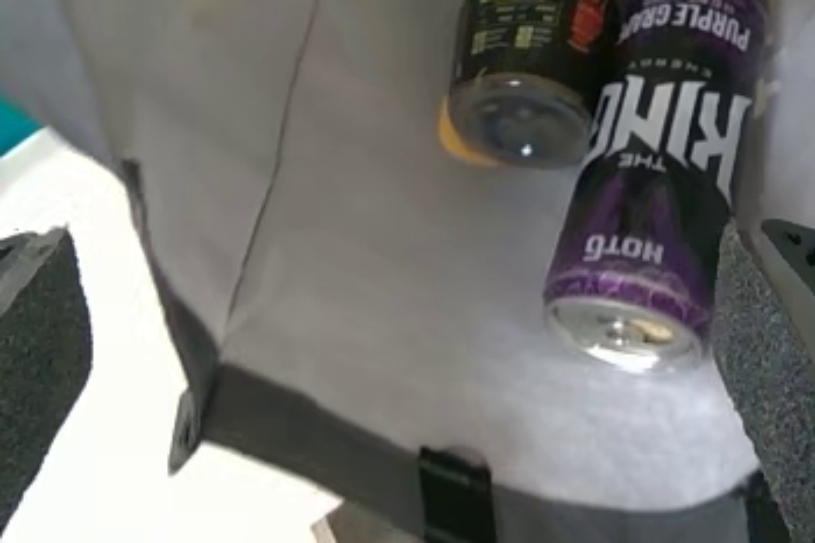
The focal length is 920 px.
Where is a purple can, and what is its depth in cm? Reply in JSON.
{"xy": [629, 292], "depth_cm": 28.1}
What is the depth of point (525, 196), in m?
0.364
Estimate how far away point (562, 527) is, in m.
0.279
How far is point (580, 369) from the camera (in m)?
0.312
